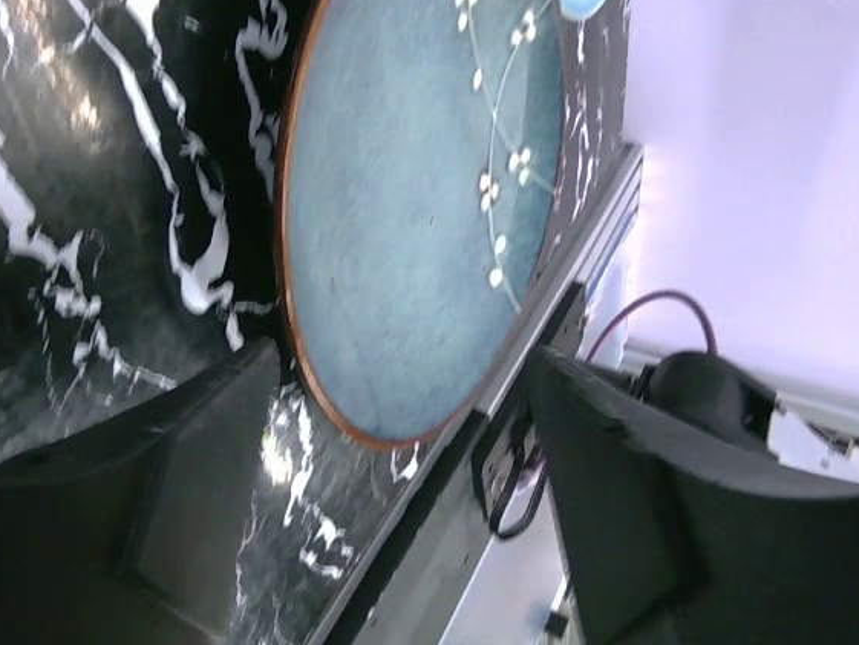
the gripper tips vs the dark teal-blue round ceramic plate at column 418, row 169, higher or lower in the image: lower
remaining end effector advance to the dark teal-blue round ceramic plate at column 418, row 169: 11 centimeters
